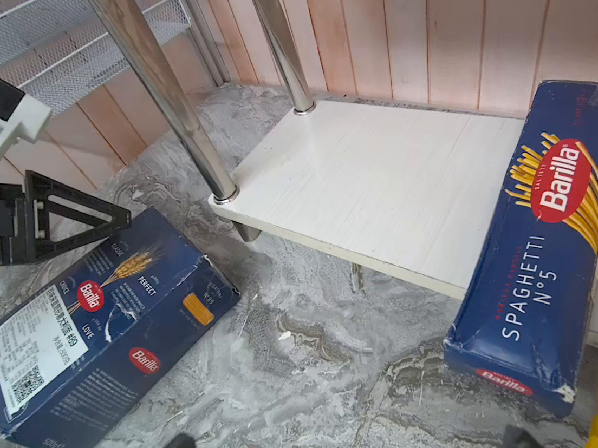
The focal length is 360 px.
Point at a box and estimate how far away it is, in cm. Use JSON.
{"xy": [81, 349], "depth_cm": 30.9}
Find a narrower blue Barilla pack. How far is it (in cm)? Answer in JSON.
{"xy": [514, 340], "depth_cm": 19.7}
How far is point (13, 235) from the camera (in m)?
0.269
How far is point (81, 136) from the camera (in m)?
0.617
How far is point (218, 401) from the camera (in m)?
0.332
